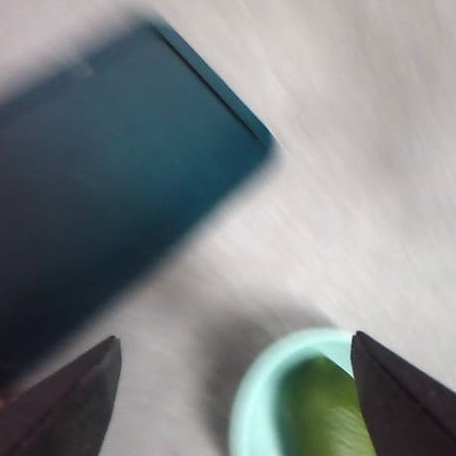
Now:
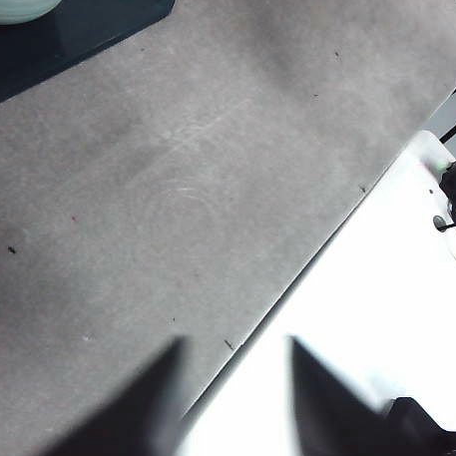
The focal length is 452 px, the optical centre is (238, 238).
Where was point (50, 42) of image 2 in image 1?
[147, 237]
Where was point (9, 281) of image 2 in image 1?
out of view
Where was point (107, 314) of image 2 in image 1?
out of view
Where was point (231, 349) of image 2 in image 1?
out of view
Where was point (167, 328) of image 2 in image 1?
out of view
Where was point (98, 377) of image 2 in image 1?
out of view
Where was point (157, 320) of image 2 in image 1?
out of view
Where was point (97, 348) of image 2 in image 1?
out of view
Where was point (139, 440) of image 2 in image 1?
on the gripper
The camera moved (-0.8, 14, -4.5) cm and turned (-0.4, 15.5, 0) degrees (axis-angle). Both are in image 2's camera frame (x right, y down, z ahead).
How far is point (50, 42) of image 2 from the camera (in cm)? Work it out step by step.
Match in image 1: (147, 237)
Lens distortion: small
Without the rotation = (147, 237) rotated by (0.4, -15.5, 0) degrees = (9, 234)
Disparity in y = 234 − 42 = 192 px
Pixels from centre = 234 − 238 = -4 px
Depth = (focal length × move down − pixels from centre × move ahead) / disparity = (452 × 14 − (-4) × (-4.5)) / 192 = (6328 − 18) / 192 = 6310 / 192 = 32.9 cm
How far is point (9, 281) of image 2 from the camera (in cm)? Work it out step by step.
Match in image 1: out of view, so can't triangulate
Depth ≈ 27.3 cm
